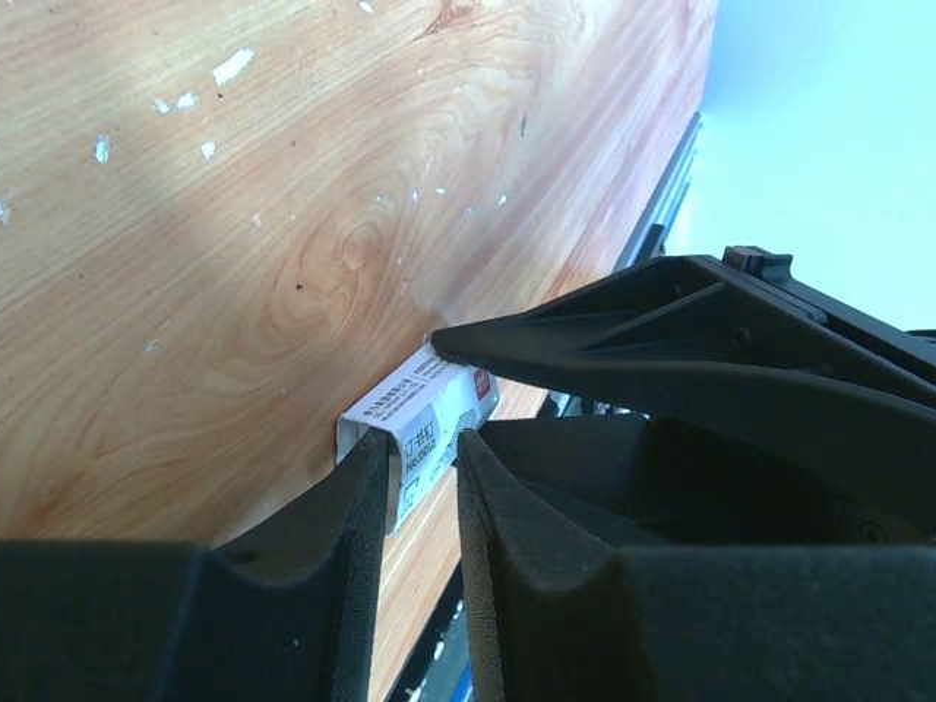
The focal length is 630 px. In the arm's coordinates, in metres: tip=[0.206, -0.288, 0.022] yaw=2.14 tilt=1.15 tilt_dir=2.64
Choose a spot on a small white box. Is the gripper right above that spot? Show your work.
Small white box: pixel (436, 398)
Spot straight below the gripper: (373, 422)
Offset right in the image: about 0.013 m
Offset up in the image: about 0.004 m
Image right, in the arm's axes = (cos(yaw), sin(yaw)) = (cos(2.14), sin(2.14)) = (-0.539, 0.842)
Image up, in the arm's axes = (-sin(yaw), cos(yaw)) = (-0.842, -0.539)
Move = offset right * image right + offset up * image up = 0.013 * (-0.539, 0.842) + 0.004 * (-0.842, -0.539) = (-0.010, 0.009) m
New position = tip + move = (0.206, -0.288) + (-0.010, 0.009) = (0.196, -0.279) m
Distance to move = sqrt((-0.010)^2 + 0.009^2) = 0.013 m
Lined up (within 0.02 m)? 0.013 < 0.02, so yes
